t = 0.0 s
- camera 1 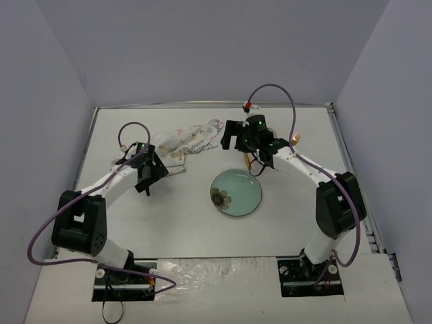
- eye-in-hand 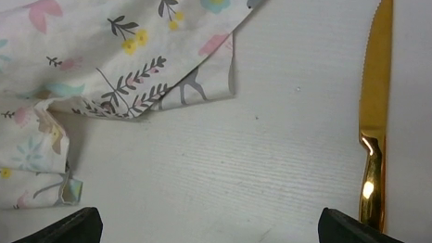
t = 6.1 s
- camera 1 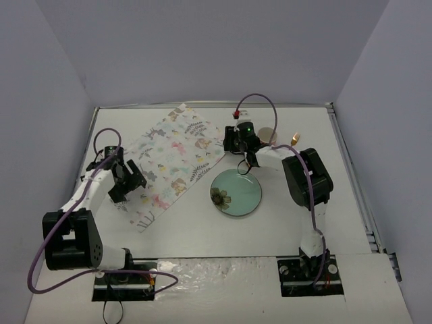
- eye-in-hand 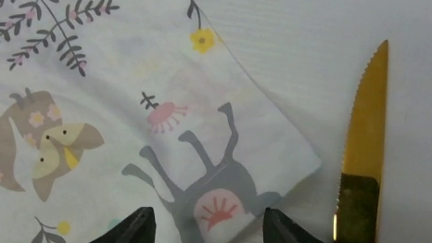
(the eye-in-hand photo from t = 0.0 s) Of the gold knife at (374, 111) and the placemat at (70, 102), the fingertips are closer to the gold knife.
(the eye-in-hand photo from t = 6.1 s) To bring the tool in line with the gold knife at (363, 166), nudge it right.
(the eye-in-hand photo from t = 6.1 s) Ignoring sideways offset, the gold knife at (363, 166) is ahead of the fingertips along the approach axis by 1.2 inches.
